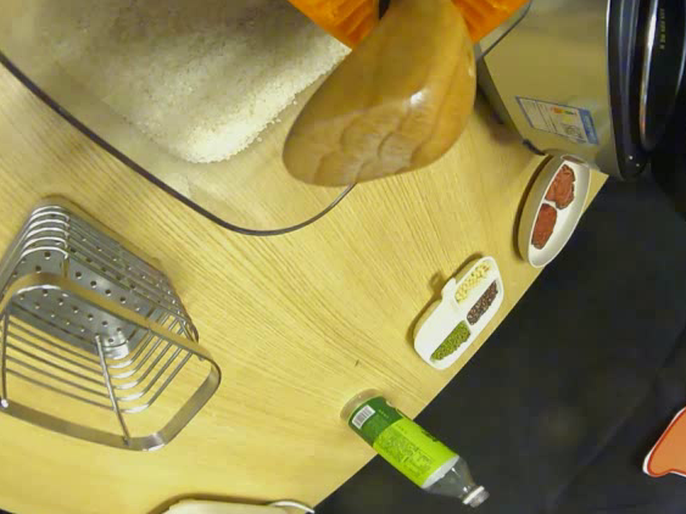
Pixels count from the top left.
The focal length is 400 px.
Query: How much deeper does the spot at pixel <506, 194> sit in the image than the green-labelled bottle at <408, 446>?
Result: The spot at pixel <506, 194> is 2.9 inches farther back.
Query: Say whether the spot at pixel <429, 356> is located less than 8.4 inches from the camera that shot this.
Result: No.
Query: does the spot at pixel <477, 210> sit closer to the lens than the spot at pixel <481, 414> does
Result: Yes.
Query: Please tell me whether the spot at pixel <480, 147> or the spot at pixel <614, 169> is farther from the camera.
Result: The spot at pixel <480, 147>.
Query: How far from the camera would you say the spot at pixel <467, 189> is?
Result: Around 15.0 inches.
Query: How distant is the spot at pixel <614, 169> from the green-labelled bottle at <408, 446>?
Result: 13.9 inches or so.
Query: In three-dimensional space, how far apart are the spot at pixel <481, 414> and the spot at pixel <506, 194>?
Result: Approximately 16.0 inches.
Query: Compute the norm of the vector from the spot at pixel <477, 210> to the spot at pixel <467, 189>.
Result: roughly 1.6 inches
